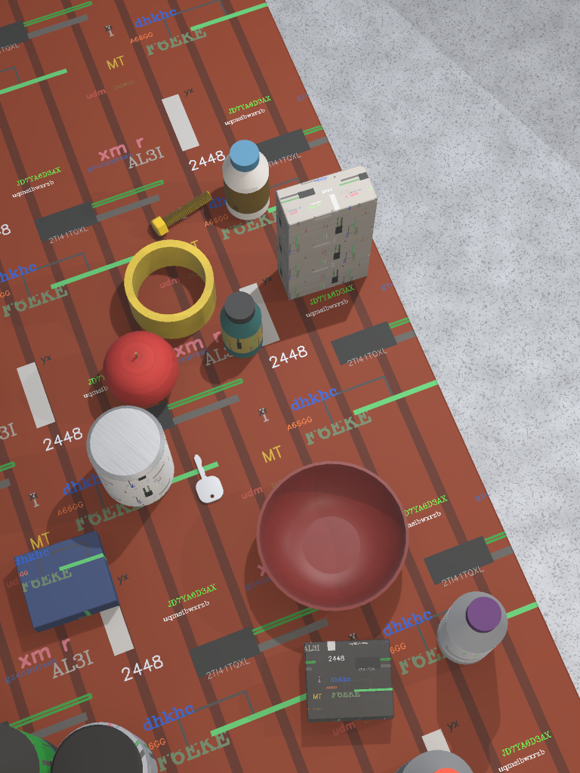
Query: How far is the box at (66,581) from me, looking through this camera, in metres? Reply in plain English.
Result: About 1.26 metres.
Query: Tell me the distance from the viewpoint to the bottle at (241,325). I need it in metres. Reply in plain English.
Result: That's 1.30 metres.
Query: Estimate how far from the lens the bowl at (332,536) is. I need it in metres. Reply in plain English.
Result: About 1.30 metres.
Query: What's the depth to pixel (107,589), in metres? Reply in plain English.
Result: Depth: 1.26 metres.
